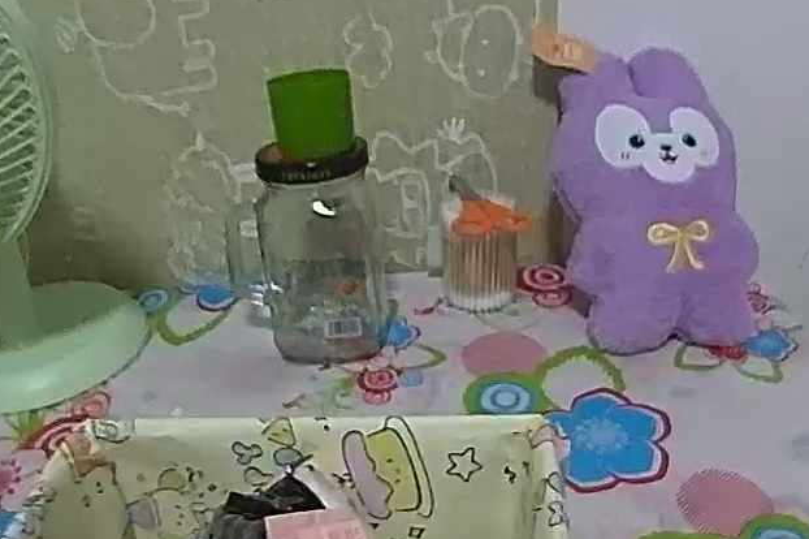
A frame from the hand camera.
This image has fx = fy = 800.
Query: Measured side to side, is the green lid larger than 0.023 meters?
Result: Yes
Query: The green lid is how far from the camera?
Result: 0.464 meters
Query: So how far away from us is the purple plush in this picture?
Result: 0.496 meters
